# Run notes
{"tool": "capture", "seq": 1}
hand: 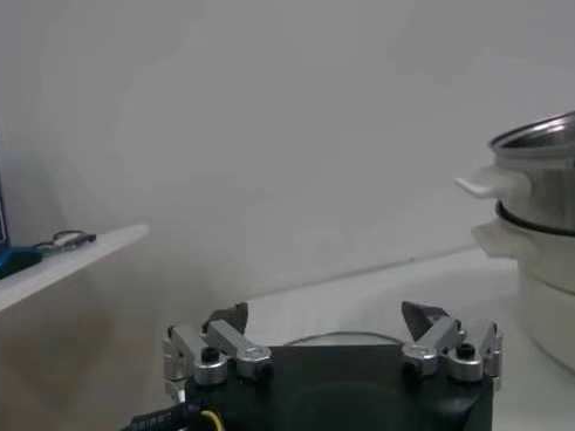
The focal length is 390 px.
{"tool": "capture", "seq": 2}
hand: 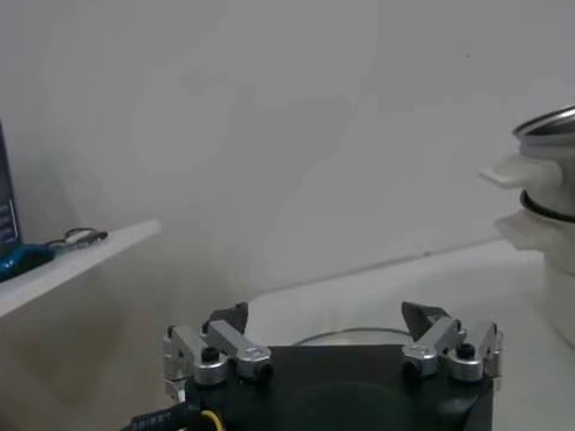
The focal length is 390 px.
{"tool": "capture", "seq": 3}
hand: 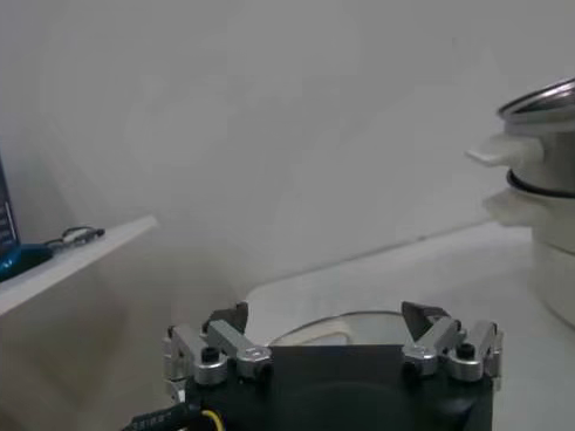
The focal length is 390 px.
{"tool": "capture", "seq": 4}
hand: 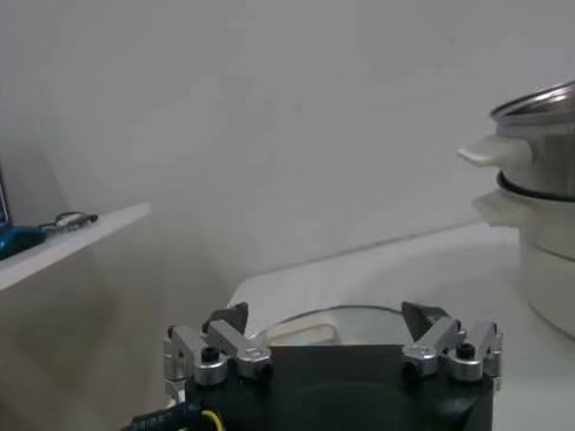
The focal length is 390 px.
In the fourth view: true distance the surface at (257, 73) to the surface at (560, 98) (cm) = 46.4
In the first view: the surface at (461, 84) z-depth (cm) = 63.6
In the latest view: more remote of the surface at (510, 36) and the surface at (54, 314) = surface at (54, 314)
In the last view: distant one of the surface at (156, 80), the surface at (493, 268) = surface at (156, 80)
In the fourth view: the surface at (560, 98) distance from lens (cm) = 43.5
